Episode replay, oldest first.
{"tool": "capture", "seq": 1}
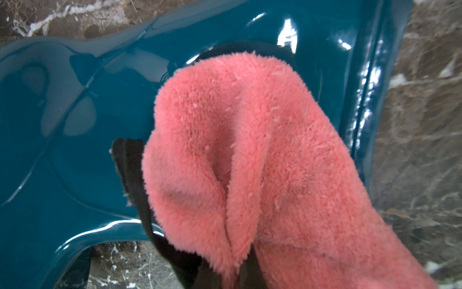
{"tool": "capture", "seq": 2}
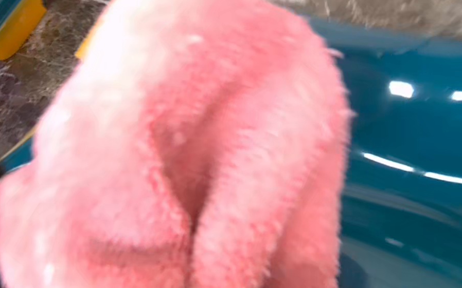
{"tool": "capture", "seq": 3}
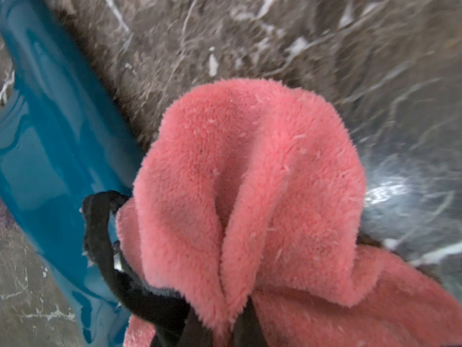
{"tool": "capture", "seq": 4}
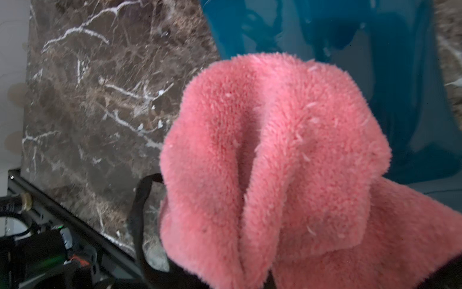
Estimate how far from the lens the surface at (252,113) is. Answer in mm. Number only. 88
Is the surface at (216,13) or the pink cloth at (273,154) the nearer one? pink cloth at (273,154)
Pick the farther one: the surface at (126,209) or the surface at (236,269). surface at (126,209)
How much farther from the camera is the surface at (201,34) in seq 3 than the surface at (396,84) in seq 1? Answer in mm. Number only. 21
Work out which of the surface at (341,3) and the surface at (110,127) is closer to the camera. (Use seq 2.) surface at (110,127)
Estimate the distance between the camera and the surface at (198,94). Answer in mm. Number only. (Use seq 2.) 78
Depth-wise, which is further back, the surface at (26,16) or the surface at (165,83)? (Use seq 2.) surface at (26,16)
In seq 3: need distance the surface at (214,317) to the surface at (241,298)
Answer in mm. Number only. 11
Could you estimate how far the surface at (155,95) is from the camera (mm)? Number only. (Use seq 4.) 277
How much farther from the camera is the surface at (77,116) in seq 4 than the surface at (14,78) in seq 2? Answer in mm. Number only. 90
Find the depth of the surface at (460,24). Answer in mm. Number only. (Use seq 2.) 183
